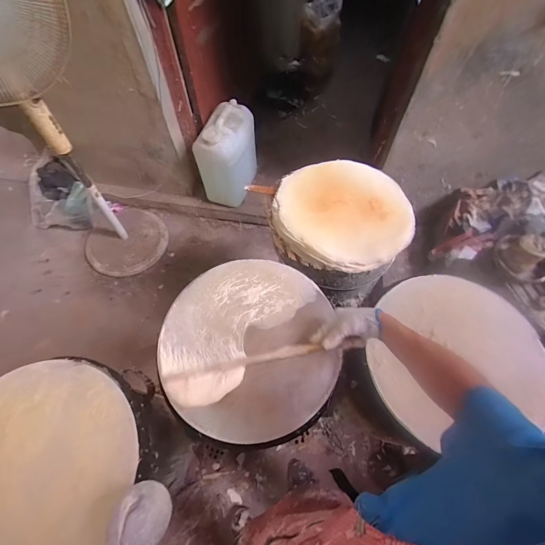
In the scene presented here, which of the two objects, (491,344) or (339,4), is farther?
(339,4)

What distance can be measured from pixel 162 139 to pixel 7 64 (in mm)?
588

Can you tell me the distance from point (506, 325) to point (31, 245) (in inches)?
83.19

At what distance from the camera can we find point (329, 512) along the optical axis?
507mm

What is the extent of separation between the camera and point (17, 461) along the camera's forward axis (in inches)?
20.74

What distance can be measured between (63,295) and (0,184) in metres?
0.866

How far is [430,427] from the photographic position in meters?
0.557

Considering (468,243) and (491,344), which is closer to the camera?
(491,344)

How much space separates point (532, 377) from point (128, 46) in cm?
156.1

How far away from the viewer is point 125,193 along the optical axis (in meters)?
1.718

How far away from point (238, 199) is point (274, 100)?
1053 mm

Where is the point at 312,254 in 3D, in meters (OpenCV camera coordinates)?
(0.107, -0.048, 0.798)

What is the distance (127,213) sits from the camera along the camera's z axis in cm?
181.2

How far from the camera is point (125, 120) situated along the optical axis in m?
1.376

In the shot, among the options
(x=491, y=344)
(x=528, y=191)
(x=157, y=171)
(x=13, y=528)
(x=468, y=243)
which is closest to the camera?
(x=13, y=528)

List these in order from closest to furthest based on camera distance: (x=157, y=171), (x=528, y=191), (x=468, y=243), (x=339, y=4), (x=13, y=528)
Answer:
(x=13, y=528) < (x=528, y=191) < (x=468, y=243) < (x=157, y=171) < (x=339, y=4)

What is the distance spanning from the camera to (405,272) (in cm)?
151.4

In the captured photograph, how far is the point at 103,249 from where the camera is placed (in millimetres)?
1651

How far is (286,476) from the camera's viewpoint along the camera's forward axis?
3.843 feet

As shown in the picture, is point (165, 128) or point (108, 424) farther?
point (165, 128)

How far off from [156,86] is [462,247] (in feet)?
4.780

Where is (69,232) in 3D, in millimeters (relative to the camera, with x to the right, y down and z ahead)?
(-1153, -228, 1702)

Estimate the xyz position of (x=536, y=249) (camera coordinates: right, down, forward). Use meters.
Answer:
(0.617, -0.054, 0.701)
